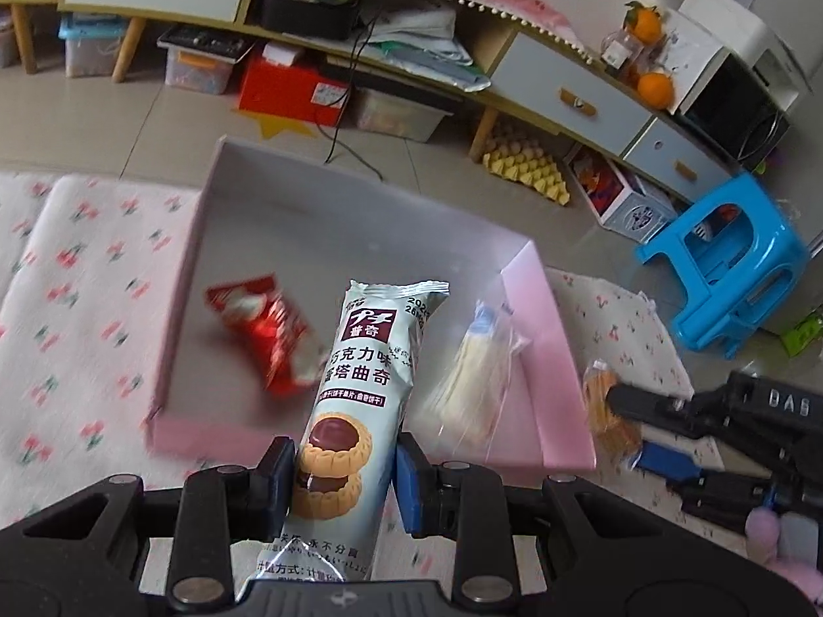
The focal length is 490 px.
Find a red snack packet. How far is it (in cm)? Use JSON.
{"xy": [267, 340], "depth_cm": 24.2}
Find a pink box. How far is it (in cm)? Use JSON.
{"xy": [543, 432], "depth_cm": 30.7}
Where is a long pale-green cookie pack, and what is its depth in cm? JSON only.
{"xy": [366, 380], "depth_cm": 14.7}
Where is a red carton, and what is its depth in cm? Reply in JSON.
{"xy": [294, 91], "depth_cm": 93.3}
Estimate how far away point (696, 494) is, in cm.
20.7
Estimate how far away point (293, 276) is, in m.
0.307
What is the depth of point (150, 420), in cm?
18.3
